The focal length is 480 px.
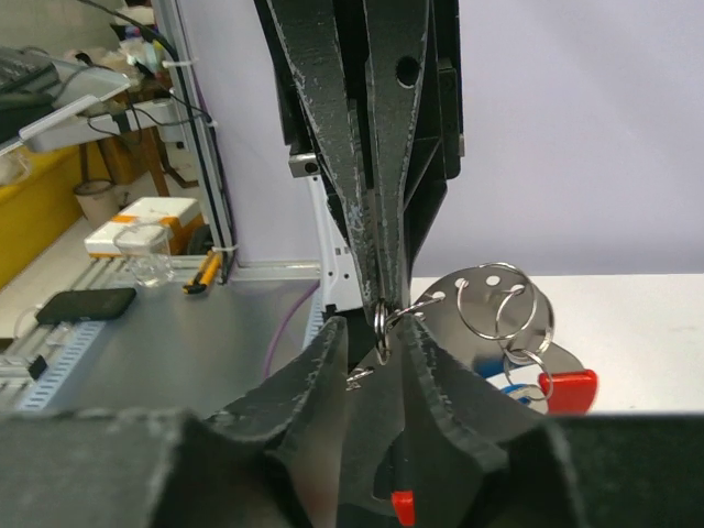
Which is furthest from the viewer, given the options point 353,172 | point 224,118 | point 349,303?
point 224,118

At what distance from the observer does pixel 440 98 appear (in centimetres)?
18.8

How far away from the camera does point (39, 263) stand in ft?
8.21

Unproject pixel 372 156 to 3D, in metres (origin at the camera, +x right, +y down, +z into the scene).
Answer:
(0.007, -0.036, 0.159)

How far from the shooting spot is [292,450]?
67 mm

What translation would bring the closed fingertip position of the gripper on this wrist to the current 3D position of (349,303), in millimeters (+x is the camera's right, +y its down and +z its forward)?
(-10, 27, 408)

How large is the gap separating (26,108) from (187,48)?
0.899 feet

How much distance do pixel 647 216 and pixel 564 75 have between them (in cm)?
30.0

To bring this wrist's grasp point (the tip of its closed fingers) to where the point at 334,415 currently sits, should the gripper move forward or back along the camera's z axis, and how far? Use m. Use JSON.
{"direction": "back", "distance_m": 0.023}

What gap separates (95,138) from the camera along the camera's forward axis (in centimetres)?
70.1

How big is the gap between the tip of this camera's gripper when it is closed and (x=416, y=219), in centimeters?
5.8

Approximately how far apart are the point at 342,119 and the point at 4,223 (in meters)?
2.70

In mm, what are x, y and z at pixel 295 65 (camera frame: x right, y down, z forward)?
(-19, -66, 158)

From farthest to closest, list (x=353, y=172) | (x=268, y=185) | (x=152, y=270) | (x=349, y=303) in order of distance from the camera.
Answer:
(x=152, y=270) > (x=268, y=185) > (x=349, y=303) > (x=353, y=172)

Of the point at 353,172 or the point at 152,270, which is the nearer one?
the point at 353,172

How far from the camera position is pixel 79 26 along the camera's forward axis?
3.11 meters

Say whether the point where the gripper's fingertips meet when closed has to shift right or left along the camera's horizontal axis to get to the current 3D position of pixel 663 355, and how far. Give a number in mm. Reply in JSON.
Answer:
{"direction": "right", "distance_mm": 436}

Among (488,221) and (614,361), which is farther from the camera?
(488,221)

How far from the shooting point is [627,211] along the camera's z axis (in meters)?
0.79

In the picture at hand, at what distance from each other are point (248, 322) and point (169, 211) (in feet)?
2.57

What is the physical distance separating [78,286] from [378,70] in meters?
0.90

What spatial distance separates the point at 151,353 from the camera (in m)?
0.73

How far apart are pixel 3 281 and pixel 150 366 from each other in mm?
2117

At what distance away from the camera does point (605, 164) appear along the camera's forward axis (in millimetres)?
749

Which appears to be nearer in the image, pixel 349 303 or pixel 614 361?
pixel 349 303

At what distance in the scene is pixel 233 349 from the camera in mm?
722

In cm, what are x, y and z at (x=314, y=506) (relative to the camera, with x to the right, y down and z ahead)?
(-0.7, 4.5, 8.8)
